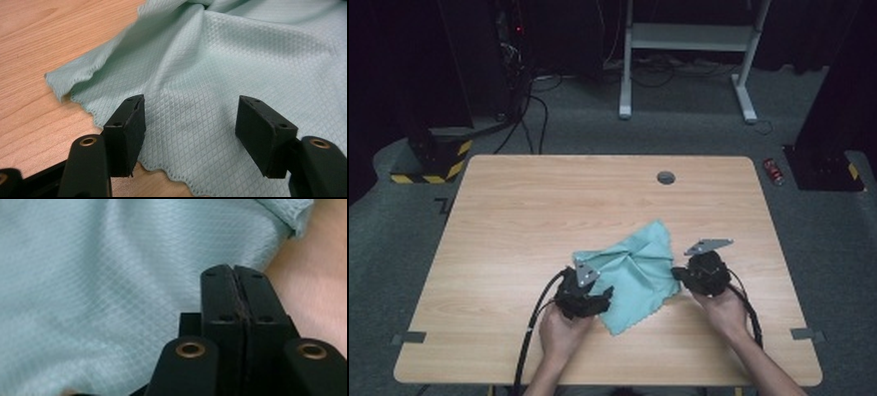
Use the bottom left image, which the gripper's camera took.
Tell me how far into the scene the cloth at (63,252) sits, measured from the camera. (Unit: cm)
Depth: 15.6 cm.

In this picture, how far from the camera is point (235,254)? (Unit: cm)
The camera is 12.8 cm from point (235,254).

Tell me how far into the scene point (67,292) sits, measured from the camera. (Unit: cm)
13.9 cm or so.

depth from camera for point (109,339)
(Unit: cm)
12.5 cm.

